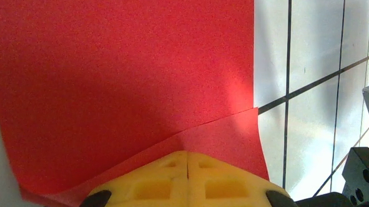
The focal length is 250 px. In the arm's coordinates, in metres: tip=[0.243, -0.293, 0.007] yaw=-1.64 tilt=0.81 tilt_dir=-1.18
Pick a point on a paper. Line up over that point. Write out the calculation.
Paper: pixel (119, 30)
Spot straight below the gripper: (181, 163)
Gap right in the picture ≈ -0.024 m
Gap up in the picture ≈ 0.049 m
Picture right, in the arm's axes = (cos(yaw), sin(yaw)) = (cos(-1.64), sin(-1.64)) = (-0.069, -0.998)
Picture up, in the arm's axes = (-sin(yaw), cos(yaw)) = (0.998, -0.069)
Move = gap right × picture right + gap up × picture up = -0.024 × (-0.069, -0.998) + 0.049 × (0.998, -0.069) = (0.051, 0.021) m
Target = tip + move = (0.243, -0.293) + (0.051, 0.021) = (0.294, -0.272) m
Distance to move = √(0.051² + 0.021²) = 0.055 m
Already lined up (within 0.02 m)? 0.055 ≥ 0.02, so no
